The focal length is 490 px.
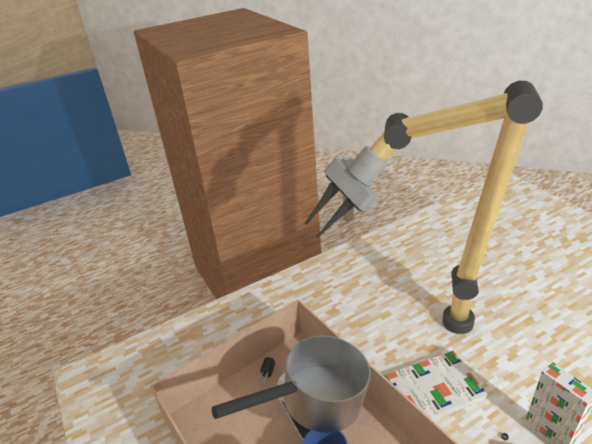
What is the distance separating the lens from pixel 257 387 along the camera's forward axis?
1.167m

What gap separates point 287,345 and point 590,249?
966mm

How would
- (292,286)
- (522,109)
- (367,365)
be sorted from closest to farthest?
(522,109)
(367,365)
(292,286)

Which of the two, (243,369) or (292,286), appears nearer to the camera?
(243,369)

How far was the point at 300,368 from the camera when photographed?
1.074 metres

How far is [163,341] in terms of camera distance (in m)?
1.311

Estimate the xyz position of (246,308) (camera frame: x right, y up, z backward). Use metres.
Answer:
(-0.140, -0.245, -1.387)

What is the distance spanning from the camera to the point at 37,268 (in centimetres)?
262.3

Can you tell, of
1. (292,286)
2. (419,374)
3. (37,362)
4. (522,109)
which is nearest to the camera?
(522,109)

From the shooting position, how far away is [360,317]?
1.324 meters

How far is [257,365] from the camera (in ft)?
4.002

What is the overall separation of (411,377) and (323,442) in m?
0.260

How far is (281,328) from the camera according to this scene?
1.236 m

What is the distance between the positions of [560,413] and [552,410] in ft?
0.055

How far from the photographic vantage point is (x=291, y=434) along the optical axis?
3.485ft

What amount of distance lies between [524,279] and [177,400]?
993mm

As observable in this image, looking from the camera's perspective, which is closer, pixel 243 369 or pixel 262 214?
pixel 243 369

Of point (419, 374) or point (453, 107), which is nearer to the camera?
point (453, 107)

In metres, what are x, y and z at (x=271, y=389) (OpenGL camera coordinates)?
(-0.046, -0.310, -0.904)

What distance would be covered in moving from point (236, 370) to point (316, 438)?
28.3cm

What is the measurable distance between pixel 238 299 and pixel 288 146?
26.32 inches

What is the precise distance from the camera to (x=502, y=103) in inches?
36.16

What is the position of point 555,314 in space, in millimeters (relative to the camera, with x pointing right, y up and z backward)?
(678, -243, -1279)
